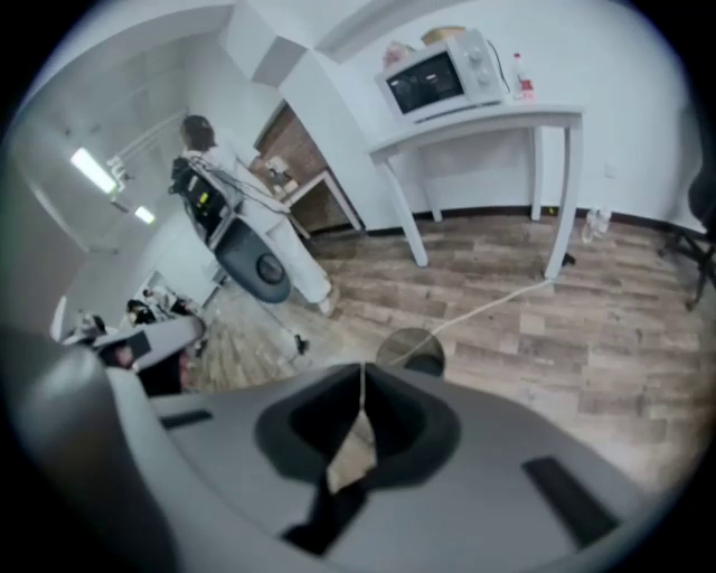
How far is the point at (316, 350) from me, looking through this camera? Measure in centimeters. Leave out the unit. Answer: 107.2
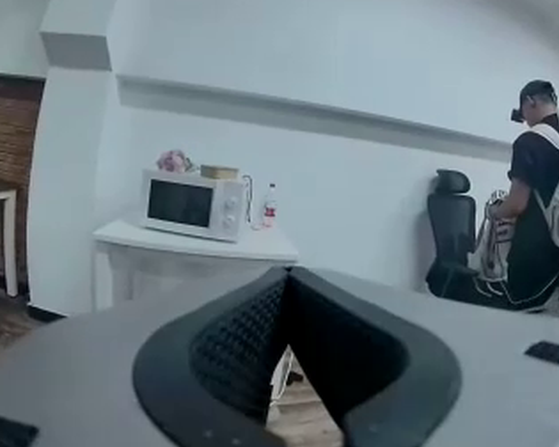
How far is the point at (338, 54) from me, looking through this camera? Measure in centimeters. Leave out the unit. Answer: 133.8
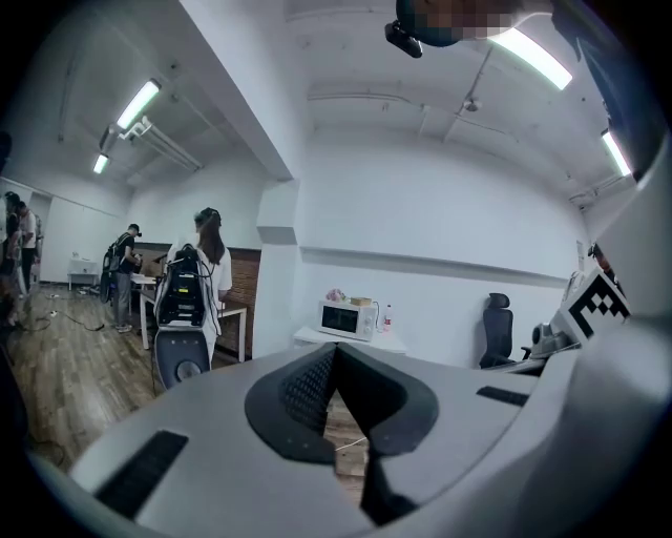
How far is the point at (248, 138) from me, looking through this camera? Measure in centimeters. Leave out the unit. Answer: 93.9
